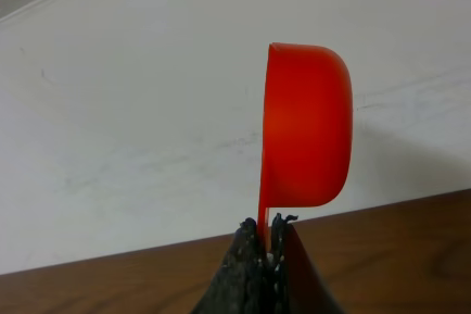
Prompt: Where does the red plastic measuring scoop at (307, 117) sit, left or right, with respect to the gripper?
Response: Right.

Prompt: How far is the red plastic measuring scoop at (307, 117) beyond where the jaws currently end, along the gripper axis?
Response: Approx. 0.015 meters.

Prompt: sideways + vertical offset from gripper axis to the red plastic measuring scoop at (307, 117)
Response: 0.013 meters right / 0.035 meters up.

